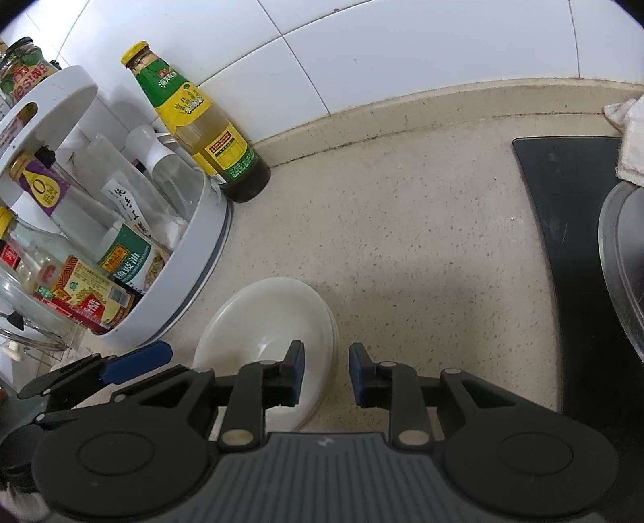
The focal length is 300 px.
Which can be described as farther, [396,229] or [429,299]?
[396,229]

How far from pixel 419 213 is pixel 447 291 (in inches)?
3.25

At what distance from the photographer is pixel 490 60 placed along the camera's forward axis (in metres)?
0.22

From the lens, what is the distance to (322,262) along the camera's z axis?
27.3 cm

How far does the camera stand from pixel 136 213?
319mm

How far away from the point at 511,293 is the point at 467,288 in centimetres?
3.3

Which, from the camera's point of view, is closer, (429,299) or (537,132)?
(429,299)

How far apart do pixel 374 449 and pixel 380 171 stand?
11.75 inches

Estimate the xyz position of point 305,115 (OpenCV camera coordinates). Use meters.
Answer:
(-0.026, -0.214, 0.351)

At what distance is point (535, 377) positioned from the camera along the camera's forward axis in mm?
142

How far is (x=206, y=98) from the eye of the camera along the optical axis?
296 mm

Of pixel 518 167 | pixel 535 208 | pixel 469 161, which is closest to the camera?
pixel 535 208

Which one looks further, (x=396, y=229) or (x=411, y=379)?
(x=396, y=229)

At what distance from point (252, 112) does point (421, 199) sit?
26.2 cm

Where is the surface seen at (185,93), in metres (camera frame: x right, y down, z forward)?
(-0.162, -0.214, 0.272)

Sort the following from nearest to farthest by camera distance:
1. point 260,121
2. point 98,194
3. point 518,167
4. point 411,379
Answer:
point 411,379, point 518,167, point 98,194, point 260,121

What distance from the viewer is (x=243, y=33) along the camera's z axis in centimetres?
25.2

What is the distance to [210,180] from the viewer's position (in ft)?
1.21

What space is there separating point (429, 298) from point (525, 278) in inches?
2.90

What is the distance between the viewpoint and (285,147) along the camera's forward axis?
1.264 feet

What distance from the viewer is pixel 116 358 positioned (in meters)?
0.17

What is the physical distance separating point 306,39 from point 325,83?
0.06m

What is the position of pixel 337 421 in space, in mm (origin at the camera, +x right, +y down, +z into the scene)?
(9, 98, 189)
